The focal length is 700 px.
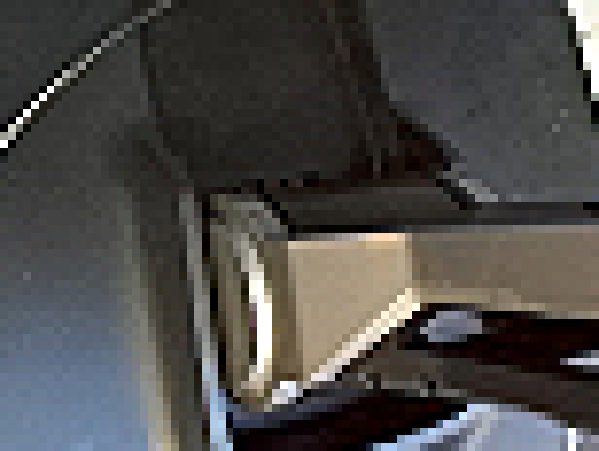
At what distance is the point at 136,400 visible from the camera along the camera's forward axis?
40.2cm

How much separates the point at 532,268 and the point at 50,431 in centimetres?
26.8

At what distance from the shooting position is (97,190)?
41.5 cm

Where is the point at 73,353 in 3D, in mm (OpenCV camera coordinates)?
(-130, 75, 391)

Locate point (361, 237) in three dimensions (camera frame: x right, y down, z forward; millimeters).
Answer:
(26, 5, 317)

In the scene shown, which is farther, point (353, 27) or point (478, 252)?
point (353, 27)

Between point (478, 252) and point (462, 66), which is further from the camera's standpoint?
point (462, 66)

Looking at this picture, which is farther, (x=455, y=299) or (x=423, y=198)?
(x=423, y=198)

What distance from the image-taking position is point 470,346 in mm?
317

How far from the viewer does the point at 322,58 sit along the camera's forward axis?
0.561m

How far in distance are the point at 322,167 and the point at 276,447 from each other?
0.204 metres

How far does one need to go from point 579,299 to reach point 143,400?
0.250m

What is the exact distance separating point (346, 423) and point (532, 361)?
221 millimetres

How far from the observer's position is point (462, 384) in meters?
0.306

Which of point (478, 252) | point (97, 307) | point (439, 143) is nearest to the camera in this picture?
point (478, 252)

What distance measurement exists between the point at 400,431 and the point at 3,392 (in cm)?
25.5

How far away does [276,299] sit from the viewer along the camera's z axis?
14.12 inches

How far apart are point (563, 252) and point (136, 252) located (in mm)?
246

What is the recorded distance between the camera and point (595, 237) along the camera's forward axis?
24.4 centimetres

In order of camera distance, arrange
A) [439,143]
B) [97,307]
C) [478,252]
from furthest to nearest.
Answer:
[439,143]
[97,307]
[478,252]

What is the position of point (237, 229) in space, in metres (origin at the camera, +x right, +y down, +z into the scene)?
(-0.035, 0.002, 0.385)

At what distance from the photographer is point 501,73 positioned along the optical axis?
612 mm

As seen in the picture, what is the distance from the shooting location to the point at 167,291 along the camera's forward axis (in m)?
0.409
